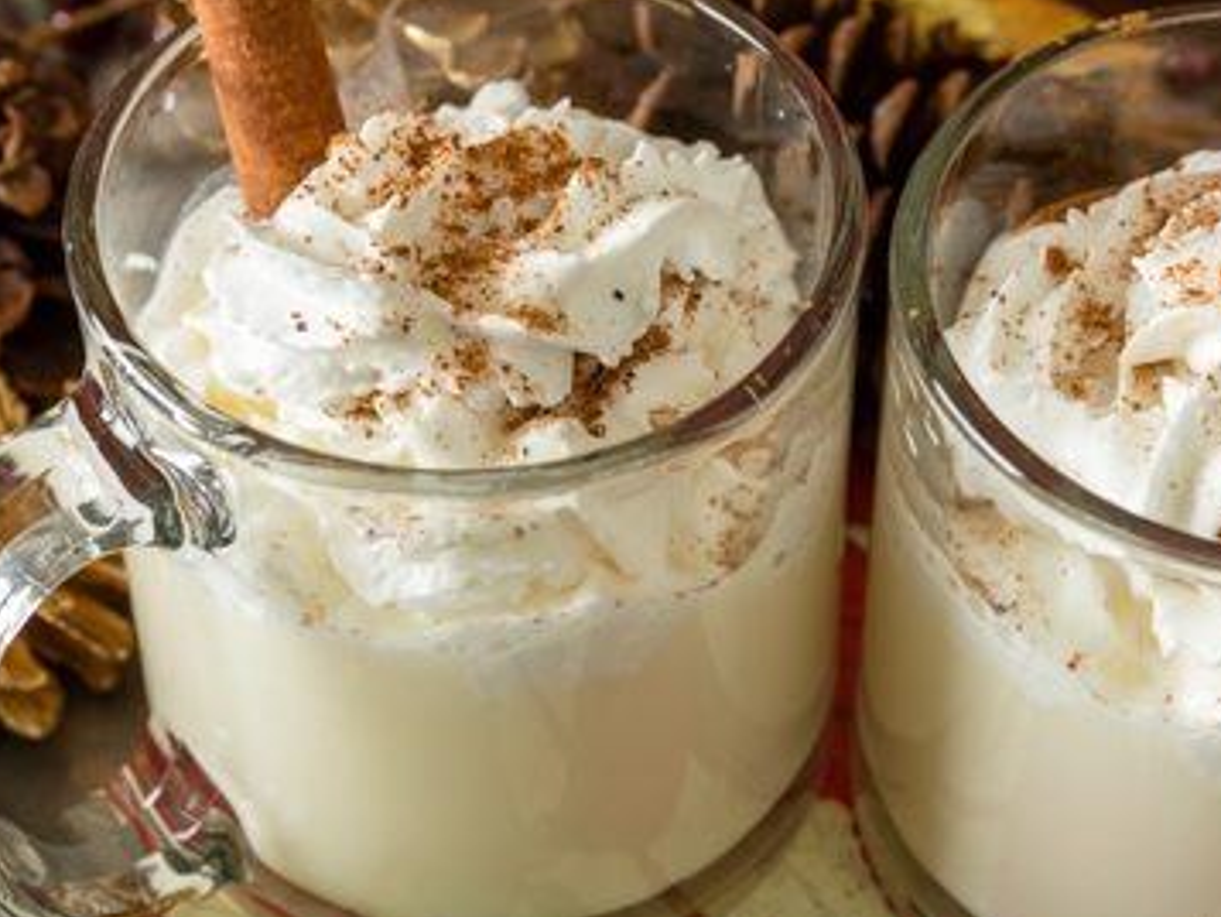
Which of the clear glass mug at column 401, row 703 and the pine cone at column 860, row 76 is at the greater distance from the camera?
the pine cone
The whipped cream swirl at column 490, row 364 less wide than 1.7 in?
no
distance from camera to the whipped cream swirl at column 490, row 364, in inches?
15.8 in
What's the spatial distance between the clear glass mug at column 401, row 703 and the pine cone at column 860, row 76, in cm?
12.1 cm
